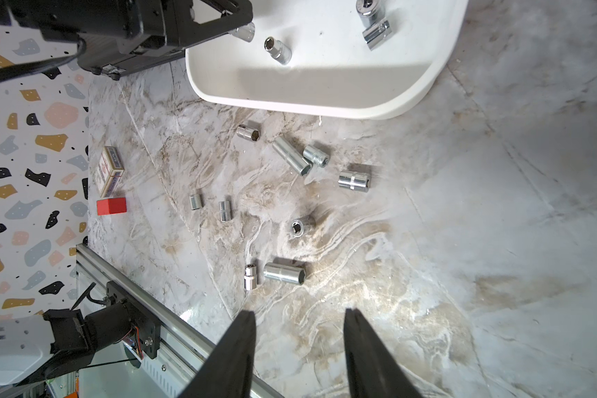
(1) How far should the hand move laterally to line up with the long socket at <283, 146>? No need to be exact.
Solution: left 2 cm
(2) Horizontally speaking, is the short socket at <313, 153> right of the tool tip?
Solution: yes
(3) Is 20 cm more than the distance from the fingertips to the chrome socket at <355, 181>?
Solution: yes
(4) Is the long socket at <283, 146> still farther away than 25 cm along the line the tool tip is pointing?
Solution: no
